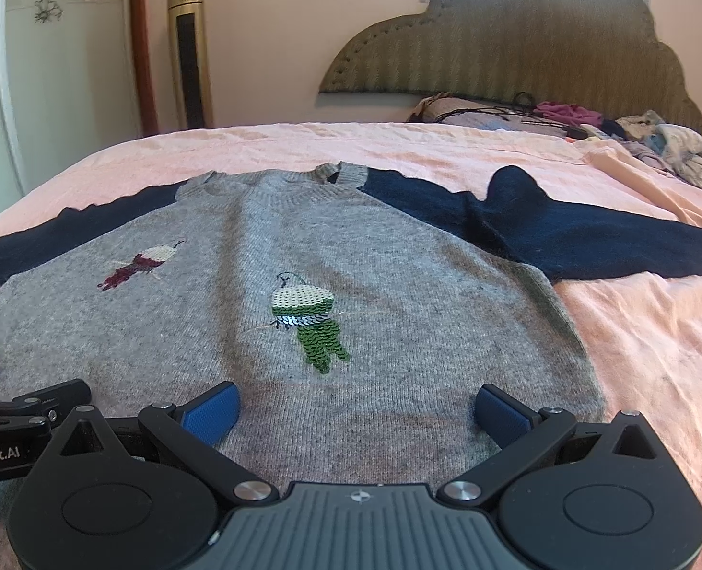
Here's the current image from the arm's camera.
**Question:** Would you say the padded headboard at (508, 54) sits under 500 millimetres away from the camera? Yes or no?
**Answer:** No.

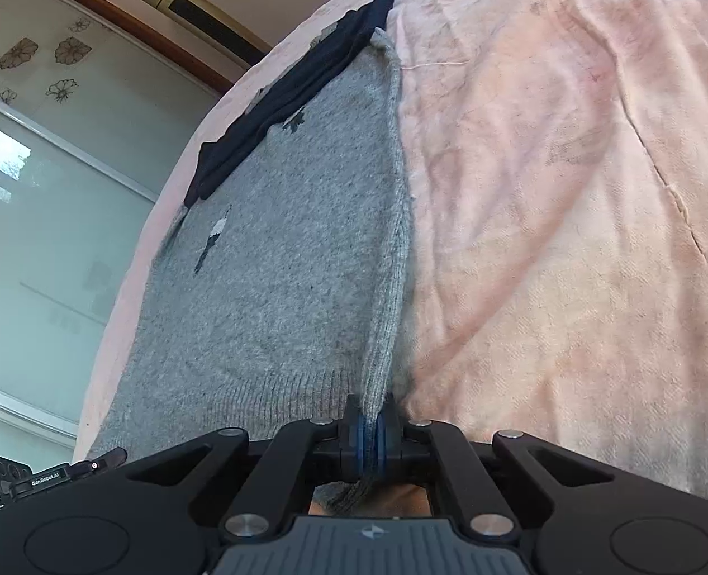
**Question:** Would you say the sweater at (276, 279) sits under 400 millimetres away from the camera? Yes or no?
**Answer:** Yes.

